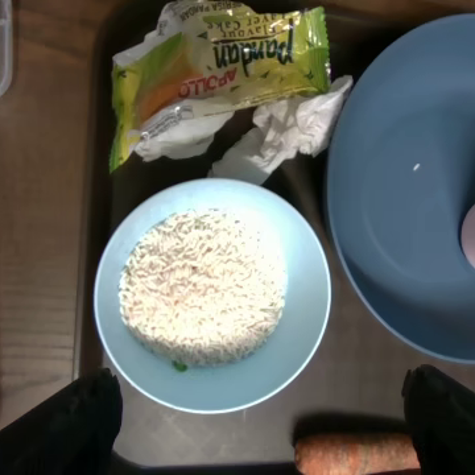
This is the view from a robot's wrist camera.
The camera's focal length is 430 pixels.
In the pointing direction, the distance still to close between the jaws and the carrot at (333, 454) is 10.6 cm.
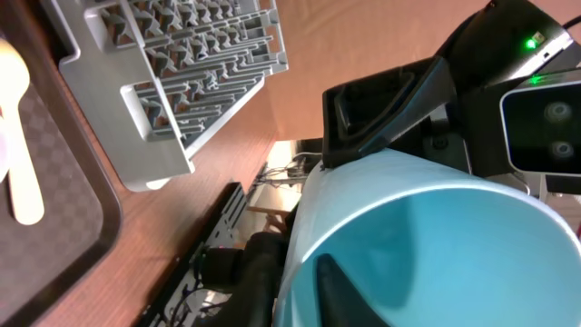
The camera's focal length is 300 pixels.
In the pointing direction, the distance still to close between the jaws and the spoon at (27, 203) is 14.5 cm.
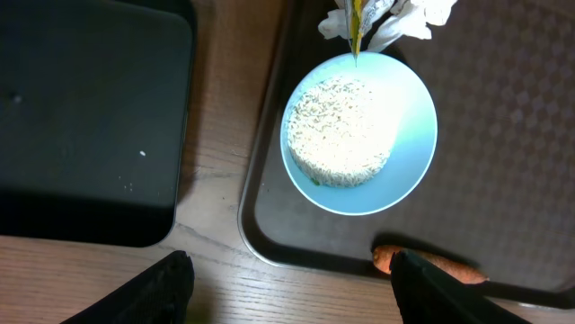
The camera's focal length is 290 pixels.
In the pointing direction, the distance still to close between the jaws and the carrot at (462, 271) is 14.1 cm.
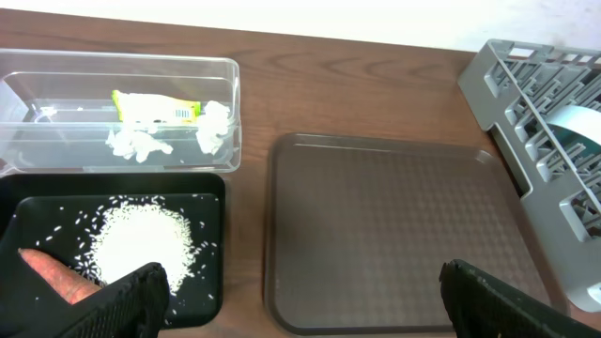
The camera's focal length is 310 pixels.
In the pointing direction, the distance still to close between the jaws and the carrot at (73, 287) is 16.5 cm.
